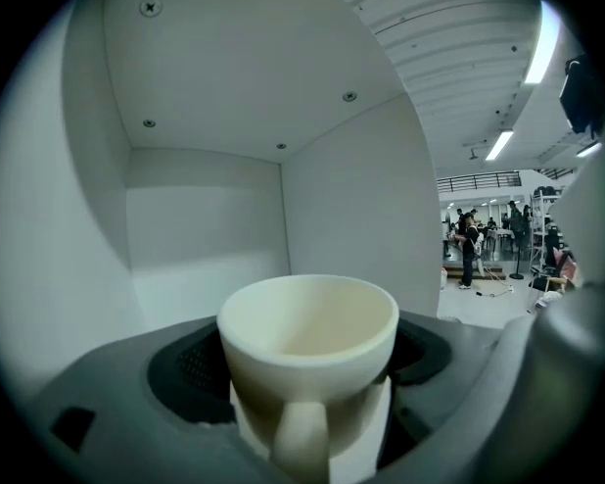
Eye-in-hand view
[request] Is point (312, 203) in excess of 10cm from the lens?
[1] Yes
[2] No
[reply] [1]
[request] Range to point (405, 208)?
[1] 7.5cm
[2] 13.1cm
[reply] [2]
[request] If I drew a straight line from point (312, 203) to point (217, 122), how long would it be?
[1] 17.1cm
[2] 28.4cm
[reply] [1]
[request] Who is nearer to the camera, point (311, 175) or point (217, 122)?
[1] point (311, 175)
[2] point (217, 122)
[reply] [2]
